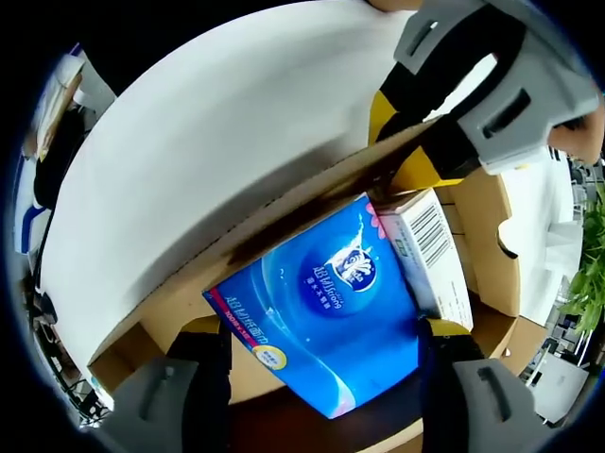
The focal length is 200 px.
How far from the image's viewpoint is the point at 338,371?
93 millimetres

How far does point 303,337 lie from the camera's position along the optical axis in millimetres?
87

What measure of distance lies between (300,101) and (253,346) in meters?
0.174

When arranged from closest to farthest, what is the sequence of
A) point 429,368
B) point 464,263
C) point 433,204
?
point 429,368, point 433,204, point 464,263

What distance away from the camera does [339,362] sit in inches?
3.65

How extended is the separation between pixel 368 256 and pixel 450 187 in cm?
7.8

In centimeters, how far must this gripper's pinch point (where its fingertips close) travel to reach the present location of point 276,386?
11.3

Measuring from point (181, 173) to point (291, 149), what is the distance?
9.1 centimetres

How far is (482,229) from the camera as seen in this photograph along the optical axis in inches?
3.74

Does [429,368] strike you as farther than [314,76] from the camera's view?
No

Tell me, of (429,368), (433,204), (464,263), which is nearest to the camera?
(429,368)

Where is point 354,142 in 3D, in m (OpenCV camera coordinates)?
(0.032, -0.072, 0.148)

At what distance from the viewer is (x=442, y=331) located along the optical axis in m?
0.075

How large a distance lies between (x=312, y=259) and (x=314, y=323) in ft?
0.104

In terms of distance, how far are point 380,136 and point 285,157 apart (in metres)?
0.071

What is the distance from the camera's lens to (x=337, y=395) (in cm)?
9.6

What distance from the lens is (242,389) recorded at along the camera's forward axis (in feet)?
0.481

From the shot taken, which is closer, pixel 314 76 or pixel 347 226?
pixel 347 226

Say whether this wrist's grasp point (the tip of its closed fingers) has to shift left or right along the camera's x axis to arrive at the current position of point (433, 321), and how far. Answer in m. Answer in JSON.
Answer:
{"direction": "right", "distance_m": 0.053}

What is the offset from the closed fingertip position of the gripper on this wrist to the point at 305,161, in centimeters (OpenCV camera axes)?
(-1.9, -10.8, 1.5)

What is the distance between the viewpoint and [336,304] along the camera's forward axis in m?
0.088

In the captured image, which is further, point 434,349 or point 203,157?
point 203,157

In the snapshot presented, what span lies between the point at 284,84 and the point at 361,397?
0.819 ft

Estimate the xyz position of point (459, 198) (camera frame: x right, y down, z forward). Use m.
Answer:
(0.093, -0.022, 0.104)

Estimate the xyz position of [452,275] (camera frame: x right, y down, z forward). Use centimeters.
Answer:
(7.5, 2.3, 8.9)

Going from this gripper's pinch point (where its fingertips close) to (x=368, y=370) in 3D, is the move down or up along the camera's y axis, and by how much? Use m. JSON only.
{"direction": "down", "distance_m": 0.029}

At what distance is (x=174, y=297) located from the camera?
13.2 centimetres
